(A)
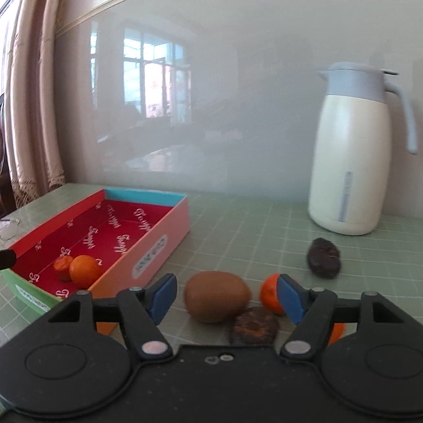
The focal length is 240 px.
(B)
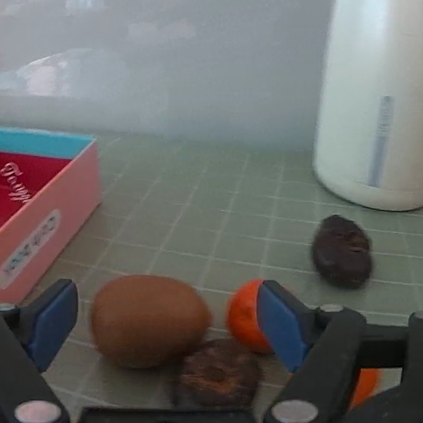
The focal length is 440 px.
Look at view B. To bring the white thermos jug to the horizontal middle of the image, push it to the left.
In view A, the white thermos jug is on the right.
